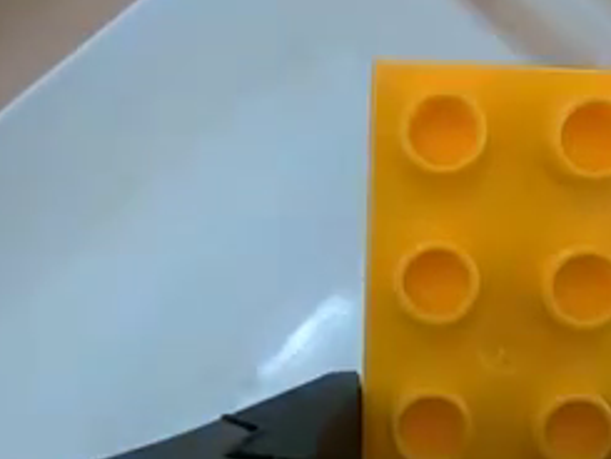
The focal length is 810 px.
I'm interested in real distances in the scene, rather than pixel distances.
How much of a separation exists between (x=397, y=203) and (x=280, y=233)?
0.14 m

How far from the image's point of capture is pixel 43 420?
8.68 inches

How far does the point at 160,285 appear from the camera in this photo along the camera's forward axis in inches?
8.96

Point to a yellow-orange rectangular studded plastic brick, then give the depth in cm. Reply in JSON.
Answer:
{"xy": [502, 325], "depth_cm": 9.0}

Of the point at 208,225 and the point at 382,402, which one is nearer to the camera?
the point at 382,402

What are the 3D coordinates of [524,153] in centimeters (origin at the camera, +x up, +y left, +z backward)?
(0.9, -2.5, -9.0)

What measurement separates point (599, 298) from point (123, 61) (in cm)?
18.3

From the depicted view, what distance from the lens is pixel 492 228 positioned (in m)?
0.09

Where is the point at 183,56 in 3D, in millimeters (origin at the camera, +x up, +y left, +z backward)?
(49, 34, -241)

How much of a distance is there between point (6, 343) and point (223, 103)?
3.49 inches

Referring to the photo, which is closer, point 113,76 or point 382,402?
point 382,402

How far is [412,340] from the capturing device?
9.3 centimetres

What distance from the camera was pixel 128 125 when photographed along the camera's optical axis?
23.6 cm

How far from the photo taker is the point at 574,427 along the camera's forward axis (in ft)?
0.29

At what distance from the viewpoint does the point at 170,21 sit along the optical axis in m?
0.24

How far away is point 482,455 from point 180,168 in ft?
0.53

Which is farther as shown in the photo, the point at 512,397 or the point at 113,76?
the point at 113,76

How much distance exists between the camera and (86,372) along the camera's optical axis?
22.3cm
